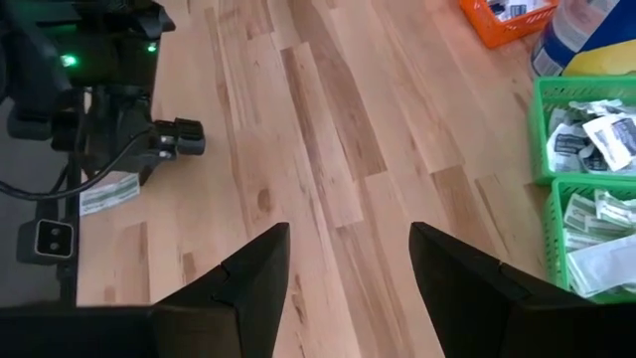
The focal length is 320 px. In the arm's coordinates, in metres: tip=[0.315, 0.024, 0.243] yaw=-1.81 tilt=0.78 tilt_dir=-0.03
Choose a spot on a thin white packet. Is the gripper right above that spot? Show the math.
Thin white packet: at (601, 267)
Going straight down, the gripper lands at: (382, 288)
Offset right in the picture: about 0.190 m
Offset up in the picture: about 0.011 m
Picture right, in the arm's axes = (cos(yaw), sin(yaw)) = (cos(-1.81), sin(-1.81)) = (-0.237, -0.972)
Picture up, in the arm's axes = (-sin(yaw), cos(yaw)) = (0.972, -0.237)
Move = offset right * picture right + offset up * picture up = 0.190 * (-0.237, -0.972) + 0.011 * (0.972, -0.237) = (-0.034, -0.187) m
Goal = tip + move = (0.315, 0.024) + (-0.034, -0.187) = (0.281, -0.163) m
Distance to move = sqrt((-0.034)^2 + (-0.187)^2) = 0.190 m
Lined up (within 0.02 m)? 0.190 >= 0.02, so no
